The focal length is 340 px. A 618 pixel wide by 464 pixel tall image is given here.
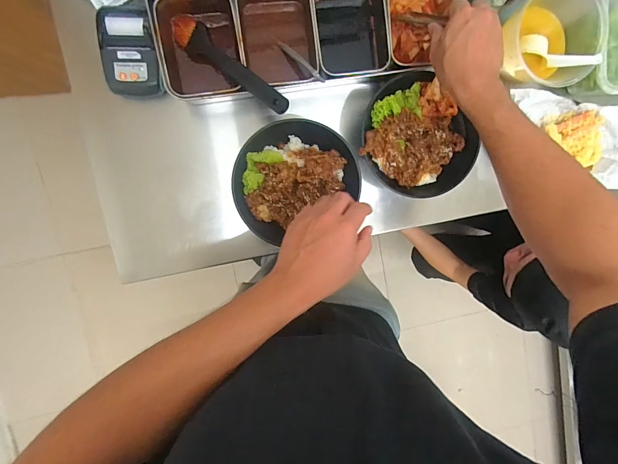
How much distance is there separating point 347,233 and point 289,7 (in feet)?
1.198

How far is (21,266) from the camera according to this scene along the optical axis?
1.147 m

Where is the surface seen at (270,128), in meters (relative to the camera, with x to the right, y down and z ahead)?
(-0.054, -0.146, 0.480)

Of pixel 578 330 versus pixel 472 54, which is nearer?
pixel 578 330

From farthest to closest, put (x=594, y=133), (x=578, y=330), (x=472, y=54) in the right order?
(x=594, y=133), (x=472, y=54), (x=578, y=330)

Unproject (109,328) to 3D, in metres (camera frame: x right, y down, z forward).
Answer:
(-0.661, 0.320, 1.172)

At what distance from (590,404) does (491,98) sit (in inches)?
11.72

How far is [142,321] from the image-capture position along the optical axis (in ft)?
3.978

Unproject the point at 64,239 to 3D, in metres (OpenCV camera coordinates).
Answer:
(-0.858, 0.023, 1.238)

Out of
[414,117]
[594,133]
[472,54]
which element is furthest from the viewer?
[594,133]

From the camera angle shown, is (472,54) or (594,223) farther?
(472,54)

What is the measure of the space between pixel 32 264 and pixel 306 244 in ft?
3.856

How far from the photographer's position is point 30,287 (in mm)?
1142

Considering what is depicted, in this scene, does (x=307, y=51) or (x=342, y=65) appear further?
(x=342, y=65)

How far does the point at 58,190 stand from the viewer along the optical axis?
122.5 centimetres

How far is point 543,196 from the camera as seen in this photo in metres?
0.315

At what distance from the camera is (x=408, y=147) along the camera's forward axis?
50.9 centimetres

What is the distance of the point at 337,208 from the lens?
0.377m

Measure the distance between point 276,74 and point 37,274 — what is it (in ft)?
3.583

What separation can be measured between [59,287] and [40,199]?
0.322 metres

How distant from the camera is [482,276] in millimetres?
932

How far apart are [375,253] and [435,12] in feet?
3.124

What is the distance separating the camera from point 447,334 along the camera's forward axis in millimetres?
1557
